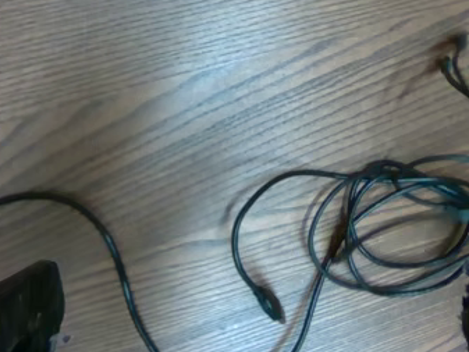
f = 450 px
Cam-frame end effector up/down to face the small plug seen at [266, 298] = down
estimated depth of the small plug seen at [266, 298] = 0.367 m
